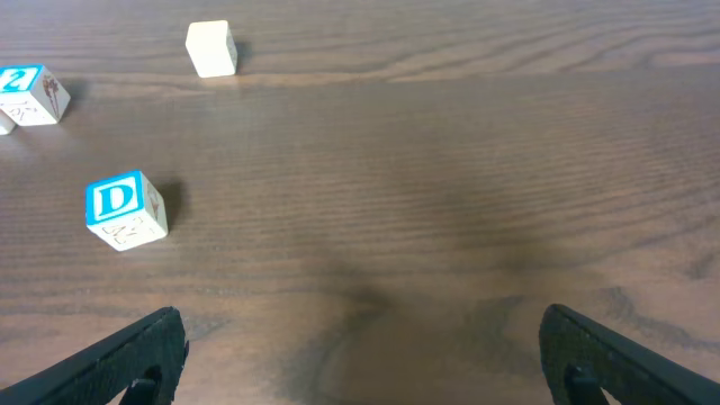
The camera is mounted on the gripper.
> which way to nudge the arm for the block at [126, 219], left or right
Pretty sure it's left.
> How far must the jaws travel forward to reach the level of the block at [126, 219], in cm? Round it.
About 10 centimetres.
